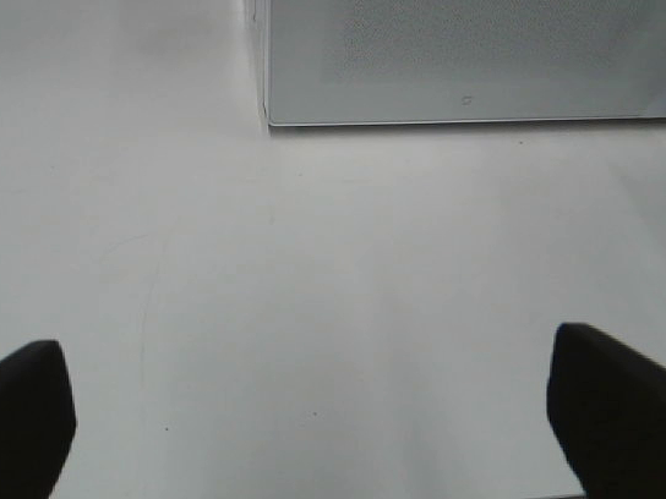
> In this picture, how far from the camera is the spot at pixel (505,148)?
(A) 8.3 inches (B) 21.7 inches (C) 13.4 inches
(B) 21.7 inches
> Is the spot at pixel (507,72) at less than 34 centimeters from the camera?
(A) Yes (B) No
(B) No
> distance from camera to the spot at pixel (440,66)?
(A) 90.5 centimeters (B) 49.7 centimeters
(B) 49.7 centimeters
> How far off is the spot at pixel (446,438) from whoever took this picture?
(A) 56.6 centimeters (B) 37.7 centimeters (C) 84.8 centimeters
(B) 37.7 centimeters
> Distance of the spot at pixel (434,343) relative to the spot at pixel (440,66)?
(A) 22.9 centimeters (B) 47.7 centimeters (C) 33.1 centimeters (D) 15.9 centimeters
(A) 22.9 centimeters
